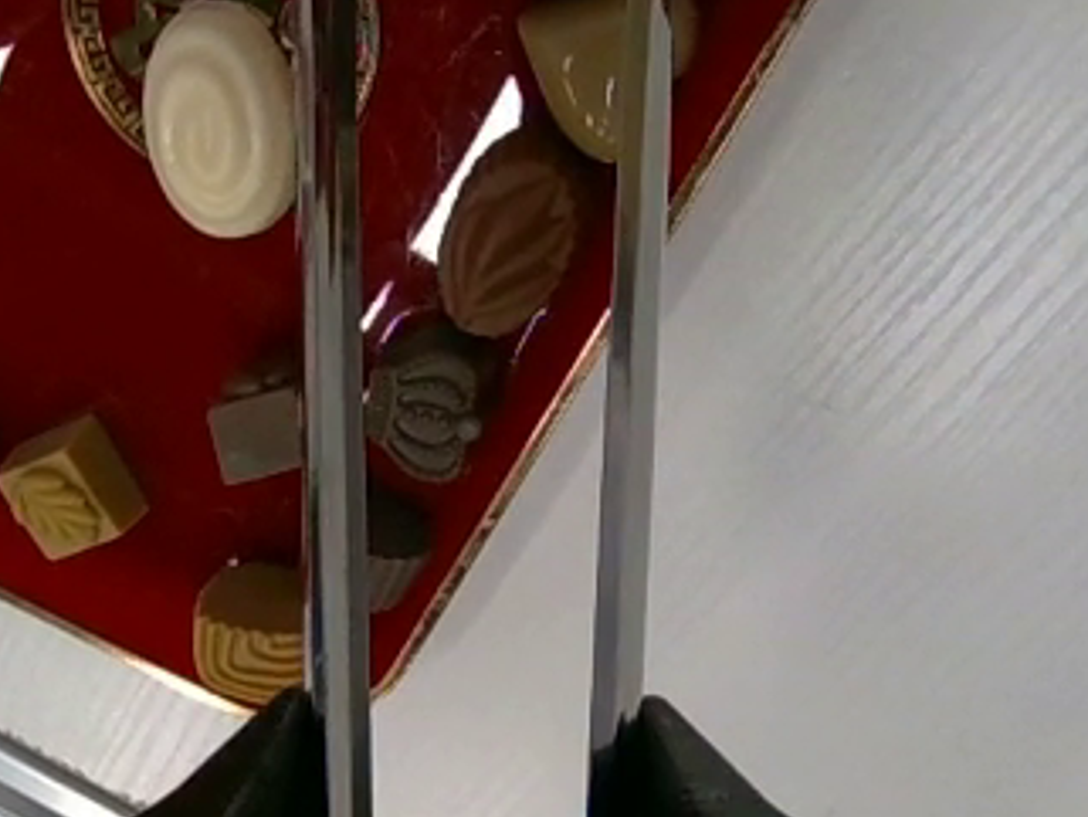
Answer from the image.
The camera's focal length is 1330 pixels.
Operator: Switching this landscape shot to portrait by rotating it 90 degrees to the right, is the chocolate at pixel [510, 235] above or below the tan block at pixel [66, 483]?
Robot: below
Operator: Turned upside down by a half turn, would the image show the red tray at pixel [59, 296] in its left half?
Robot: no
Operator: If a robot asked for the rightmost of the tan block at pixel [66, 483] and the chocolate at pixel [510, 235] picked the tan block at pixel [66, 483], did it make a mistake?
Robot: yes
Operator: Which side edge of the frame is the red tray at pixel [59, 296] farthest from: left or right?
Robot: right
